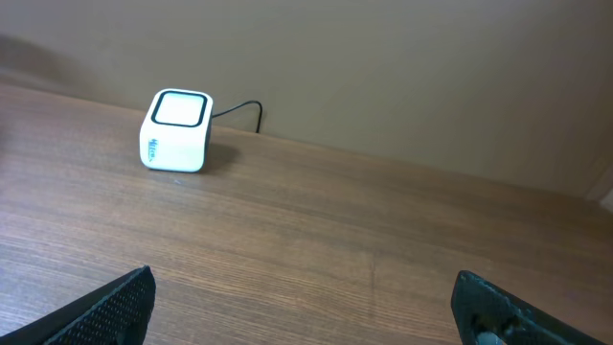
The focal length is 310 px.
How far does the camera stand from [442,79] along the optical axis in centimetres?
54.2

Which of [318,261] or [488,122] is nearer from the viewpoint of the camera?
[318,261]

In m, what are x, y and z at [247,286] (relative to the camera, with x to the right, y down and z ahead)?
(-0.054, 0.111, 0.301)

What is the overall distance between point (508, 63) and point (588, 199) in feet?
1.129

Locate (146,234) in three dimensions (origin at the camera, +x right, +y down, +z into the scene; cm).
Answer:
(-17.3, 6.9, 33.9)

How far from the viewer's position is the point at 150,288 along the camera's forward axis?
0.307ft

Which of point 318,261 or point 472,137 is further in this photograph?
point 472,137

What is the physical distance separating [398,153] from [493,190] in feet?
0.611

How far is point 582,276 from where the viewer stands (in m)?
0.402

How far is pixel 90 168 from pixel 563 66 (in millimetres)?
752

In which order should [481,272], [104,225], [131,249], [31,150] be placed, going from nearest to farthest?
1. [131,249]
2. [104,225]
3. [481,272]
4. [31,150]

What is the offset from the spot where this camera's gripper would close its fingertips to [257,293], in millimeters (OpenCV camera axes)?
(-44, 82, 201)

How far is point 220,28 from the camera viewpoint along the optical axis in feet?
1.791

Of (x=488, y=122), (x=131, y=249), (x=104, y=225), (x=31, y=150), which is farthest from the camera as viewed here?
(x=488, y=122)

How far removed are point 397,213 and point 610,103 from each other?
1.414 ft

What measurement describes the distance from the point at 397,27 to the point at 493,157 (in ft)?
1.032

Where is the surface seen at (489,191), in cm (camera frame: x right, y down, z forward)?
(34.9, 3.7, 57.8)

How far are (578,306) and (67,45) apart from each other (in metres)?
0.903

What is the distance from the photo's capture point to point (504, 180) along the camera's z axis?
621 mm

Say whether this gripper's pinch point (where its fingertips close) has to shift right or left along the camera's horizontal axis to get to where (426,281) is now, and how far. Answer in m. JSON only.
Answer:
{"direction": "right", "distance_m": 0.138}

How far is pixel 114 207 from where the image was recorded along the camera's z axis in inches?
14.47

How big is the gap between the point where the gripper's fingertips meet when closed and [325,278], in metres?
0.245

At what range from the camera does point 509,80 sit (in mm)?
530

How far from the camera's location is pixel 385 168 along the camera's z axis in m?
0.586

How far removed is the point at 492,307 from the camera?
7.5 centimetres

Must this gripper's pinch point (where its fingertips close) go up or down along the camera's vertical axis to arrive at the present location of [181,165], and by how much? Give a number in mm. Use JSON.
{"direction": "up", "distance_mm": 44}

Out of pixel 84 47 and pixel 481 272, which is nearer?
pixel 481 272
